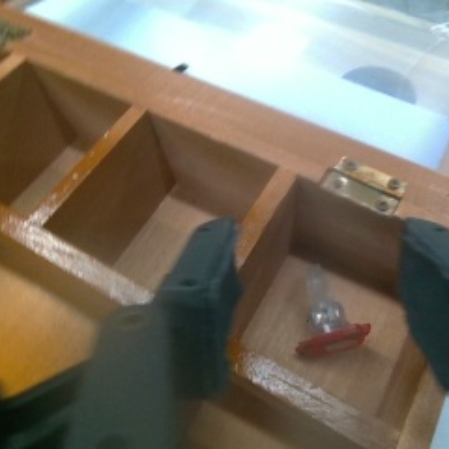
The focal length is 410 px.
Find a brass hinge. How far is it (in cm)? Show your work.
Location: (352, 180)
Edge pixels: (328, 169), (399, 200)
Apparent size = √((399 - 328)² + (200 - 169)²) = 77 px
Real size ≈ 2.5 cm
Depth = focal length · real size / apparent size = 410 · 2.5 / 77 = 13.3 cm
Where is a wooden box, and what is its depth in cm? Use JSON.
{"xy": [68, 154], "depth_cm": 20.2}
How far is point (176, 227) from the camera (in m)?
0.181
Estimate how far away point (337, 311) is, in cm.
15.7
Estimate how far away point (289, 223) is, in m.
0.153
